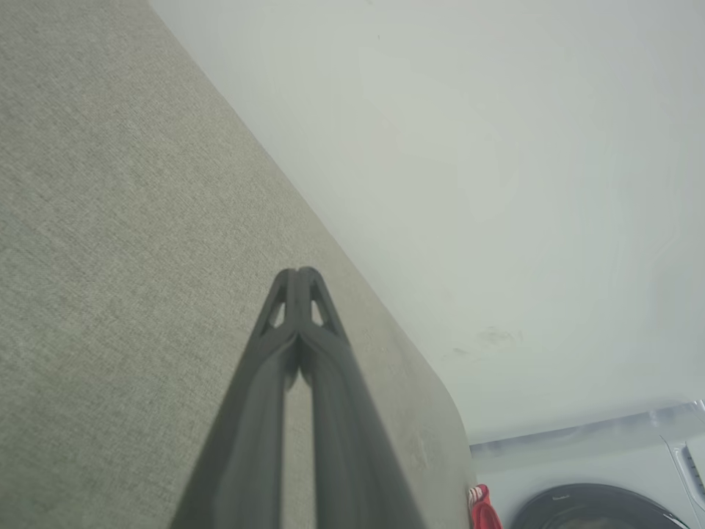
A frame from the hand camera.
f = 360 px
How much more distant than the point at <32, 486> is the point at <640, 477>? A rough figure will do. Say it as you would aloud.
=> thirty-six inches
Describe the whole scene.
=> A grey-beige textured surface fills much of the left side, next to a plain pale wall with a few faint smudges. Grey gripper fingers reach up from the bottom of the view. In the lower right corner, a glossy dark round object and a small red item are partly visible against something white.
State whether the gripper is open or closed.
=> Closed, with its fingertips together
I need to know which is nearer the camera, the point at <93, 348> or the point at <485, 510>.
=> the point at <93, 348>
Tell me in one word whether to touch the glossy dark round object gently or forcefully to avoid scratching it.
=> Gently
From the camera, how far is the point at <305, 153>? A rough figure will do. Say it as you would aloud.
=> twenty-five inches
